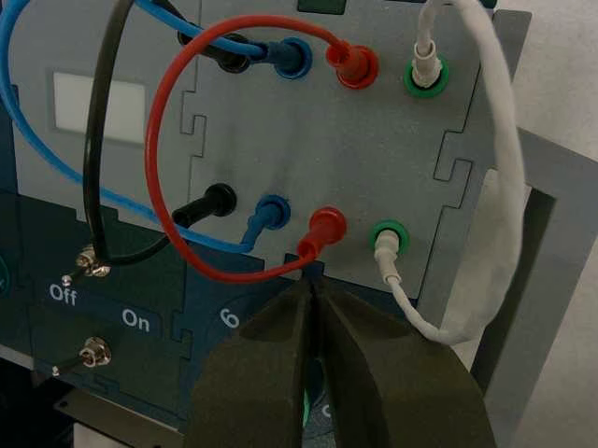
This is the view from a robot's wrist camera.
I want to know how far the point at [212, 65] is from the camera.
15.0 centimetres
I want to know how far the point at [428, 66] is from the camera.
11.0 centimetres
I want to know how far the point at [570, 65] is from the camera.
18.9 centimetres
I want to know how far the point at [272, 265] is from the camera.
16.5 centimetres
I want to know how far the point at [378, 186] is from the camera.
14.3 centimetres
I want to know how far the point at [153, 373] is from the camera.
20.3 centimetres
